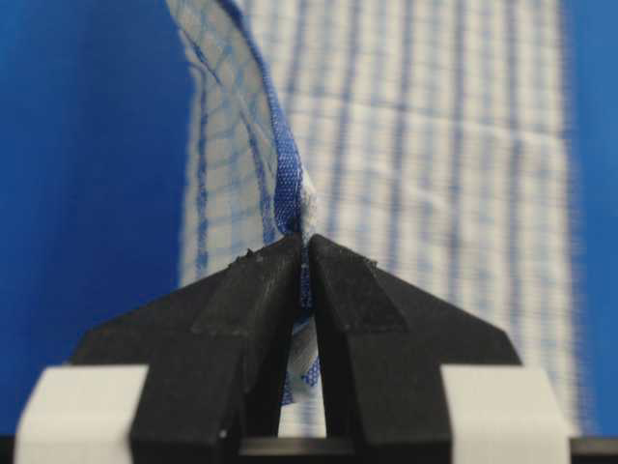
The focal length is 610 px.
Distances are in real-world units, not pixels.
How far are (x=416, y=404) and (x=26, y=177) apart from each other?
0.226 m

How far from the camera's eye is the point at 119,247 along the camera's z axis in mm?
245

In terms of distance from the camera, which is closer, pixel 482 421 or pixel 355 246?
pixel 482 421

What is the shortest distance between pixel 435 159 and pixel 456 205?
24 mm

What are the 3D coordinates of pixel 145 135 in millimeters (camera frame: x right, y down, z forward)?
(-66, -40, 266)

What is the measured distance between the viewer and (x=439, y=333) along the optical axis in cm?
8.5

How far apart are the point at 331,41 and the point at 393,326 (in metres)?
0.230

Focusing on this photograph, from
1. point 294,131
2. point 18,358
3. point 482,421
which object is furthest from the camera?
point 294,131

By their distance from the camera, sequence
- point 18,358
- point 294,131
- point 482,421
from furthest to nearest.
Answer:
point 294,131
point 18,358
point 482,421

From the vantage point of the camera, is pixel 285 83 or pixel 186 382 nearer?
pixel 186 382

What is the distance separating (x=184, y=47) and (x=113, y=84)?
3.7 cm

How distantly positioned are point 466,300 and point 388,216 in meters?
0.048

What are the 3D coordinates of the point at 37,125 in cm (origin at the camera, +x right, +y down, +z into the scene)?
(-11.2, -4.4, 26.2)

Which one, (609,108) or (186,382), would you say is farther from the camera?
(609,108)

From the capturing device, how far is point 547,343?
0.249 m

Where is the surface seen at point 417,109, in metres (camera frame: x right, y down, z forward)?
(0.056, -0.055, 0.286)

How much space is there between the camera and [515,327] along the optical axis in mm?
250

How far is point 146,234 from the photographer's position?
248 millimetres

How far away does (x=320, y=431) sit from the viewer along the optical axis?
22.5 cm

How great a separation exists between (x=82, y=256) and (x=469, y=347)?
19.4 centimetres

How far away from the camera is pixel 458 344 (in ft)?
0.264

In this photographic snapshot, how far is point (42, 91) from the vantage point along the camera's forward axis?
26.9cm

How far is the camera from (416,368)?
76 millimetres
